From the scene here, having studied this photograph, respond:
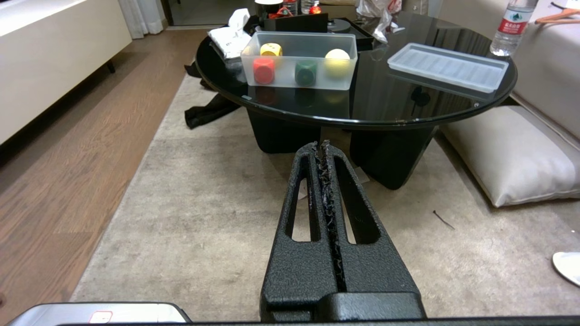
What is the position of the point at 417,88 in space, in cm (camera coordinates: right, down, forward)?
(29.1, -16.6, 68.4)

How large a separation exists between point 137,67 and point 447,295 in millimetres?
1953

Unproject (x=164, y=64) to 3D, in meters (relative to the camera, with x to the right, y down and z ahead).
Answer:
(-0.796, -0.609, 1.875)

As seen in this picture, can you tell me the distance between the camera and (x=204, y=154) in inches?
45.76

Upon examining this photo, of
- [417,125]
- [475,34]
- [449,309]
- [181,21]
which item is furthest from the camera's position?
[181,21]

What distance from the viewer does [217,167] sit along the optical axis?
110.3 centimetres

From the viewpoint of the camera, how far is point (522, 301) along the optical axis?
2.361ft

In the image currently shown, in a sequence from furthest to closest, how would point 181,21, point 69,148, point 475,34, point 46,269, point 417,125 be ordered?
point 181,21, point 69,148, point 475,34, point 46,269, point 417,125

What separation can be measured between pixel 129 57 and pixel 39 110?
0.891 m

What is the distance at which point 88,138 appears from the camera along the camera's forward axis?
126.6cm

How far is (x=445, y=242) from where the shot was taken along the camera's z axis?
85.0cm

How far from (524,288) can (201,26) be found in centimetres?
257.0

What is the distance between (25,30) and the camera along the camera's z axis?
115.2 cm

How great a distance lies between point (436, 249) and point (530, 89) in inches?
31.00

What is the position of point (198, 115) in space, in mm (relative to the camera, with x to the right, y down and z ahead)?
(-408, -198, 1311)

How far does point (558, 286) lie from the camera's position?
749 mm

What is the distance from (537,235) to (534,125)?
1.382ft

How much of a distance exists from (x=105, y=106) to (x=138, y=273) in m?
1.030

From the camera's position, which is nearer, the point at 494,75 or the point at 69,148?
the point at 494,75

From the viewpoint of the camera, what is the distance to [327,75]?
0.656 metres

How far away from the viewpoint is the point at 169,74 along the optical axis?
1.738 m

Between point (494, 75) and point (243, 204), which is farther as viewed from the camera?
point (243, 204)

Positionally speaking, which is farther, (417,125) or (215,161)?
(215,161)
